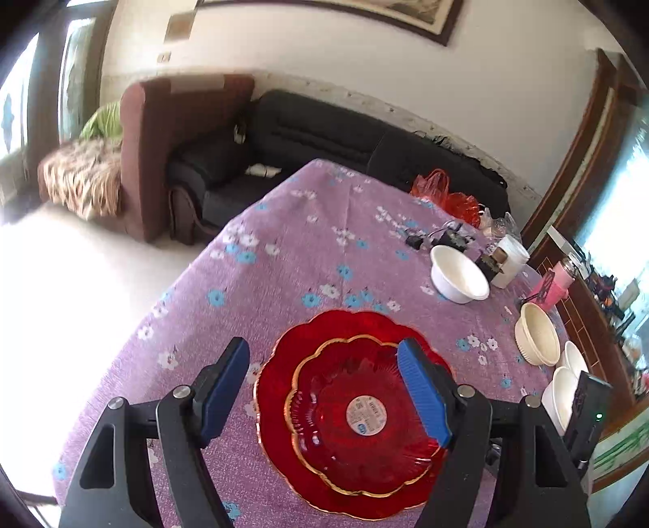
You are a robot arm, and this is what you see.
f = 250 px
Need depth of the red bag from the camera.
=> Approximately 107.0 centimeters.
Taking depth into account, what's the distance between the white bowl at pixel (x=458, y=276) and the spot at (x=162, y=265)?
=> Approximately 134.9 centimeters.
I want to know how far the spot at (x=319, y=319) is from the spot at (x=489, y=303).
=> Approximately 39.7 centimeters.
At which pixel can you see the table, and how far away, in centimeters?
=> (x=227, y=284), 27.4 centimeters
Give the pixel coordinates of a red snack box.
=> I can't answer that: there isn't a red snack box in the photo.
